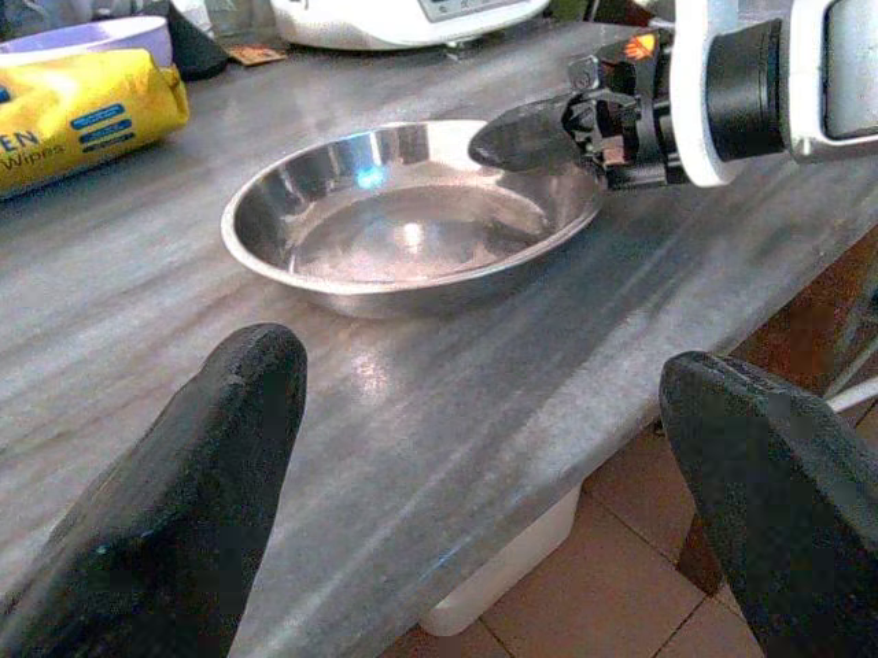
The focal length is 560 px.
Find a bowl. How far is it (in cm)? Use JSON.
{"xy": [379, 222], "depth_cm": 25.8}
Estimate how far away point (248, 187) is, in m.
0.248
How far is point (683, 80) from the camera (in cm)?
19.0
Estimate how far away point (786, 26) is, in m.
0.181
